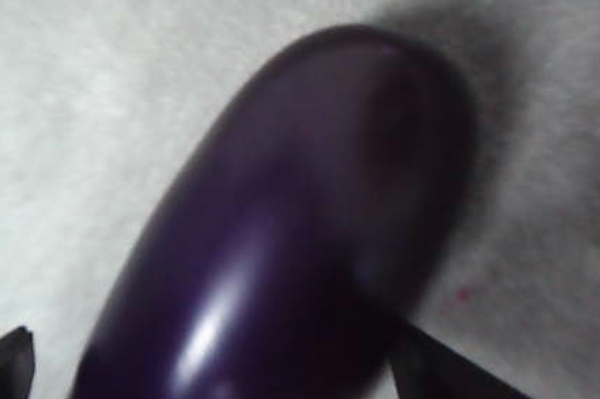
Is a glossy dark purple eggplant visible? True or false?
true
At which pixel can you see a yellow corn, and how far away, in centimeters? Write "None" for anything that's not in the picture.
None
